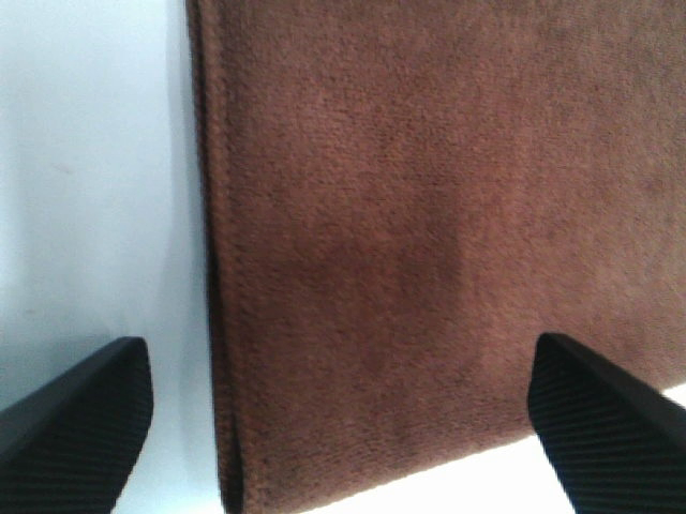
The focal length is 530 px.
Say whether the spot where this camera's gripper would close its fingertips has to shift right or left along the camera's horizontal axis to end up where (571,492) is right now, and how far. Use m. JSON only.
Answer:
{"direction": "right", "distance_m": 0.045}

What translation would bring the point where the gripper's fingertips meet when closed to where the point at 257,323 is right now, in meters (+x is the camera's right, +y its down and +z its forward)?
(-0.021, -0.009, 0.013)

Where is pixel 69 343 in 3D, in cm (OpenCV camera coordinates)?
(-5.9, 2.4, 11.6)

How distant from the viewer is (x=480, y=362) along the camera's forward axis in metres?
0.170

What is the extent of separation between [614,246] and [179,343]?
0.158 m

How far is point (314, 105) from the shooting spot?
0.457ft

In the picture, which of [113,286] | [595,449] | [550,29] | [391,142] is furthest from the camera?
[550,29]

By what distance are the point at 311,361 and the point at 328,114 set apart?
0.066m

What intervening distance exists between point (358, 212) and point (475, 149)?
4.6cm

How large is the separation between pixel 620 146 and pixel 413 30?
96 mm

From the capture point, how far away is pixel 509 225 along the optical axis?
0.567 ft

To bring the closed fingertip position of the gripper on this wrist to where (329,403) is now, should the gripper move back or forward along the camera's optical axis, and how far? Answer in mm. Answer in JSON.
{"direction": "forward", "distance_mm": 24}

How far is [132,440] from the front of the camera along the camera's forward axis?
4.34 inches

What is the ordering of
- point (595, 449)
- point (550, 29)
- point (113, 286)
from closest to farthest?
point (595, 449) < point (113, 286) < point (550, 29)

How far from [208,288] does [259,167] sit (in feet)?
0.107

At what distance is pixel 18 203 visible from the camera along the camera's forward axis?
11.1 cm

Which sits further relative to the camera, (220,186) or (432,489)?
(432,489)

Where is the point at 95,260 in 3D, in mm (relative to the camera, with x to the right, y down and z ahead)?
(-54, 6, 118)

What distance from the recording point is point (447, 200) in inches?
6.33

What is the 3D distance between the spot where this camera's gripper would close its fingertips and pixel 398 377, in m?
0.040

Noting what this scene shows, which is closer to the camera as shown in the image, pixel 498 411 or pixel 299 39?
pixel 299 39

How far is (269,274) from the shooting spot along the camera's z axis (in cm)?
13.5

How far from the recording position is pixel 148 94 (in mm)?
121

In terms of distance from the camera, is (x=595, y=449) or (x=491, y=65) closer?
(x=595, y=449)

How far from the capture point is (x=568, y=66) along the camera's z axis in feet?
0.598

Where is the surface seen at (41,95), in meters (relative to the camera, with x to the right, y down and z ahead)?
(-0.063, -0.029, 0.112)

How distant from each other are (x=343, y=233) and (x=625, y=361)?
13.2cm
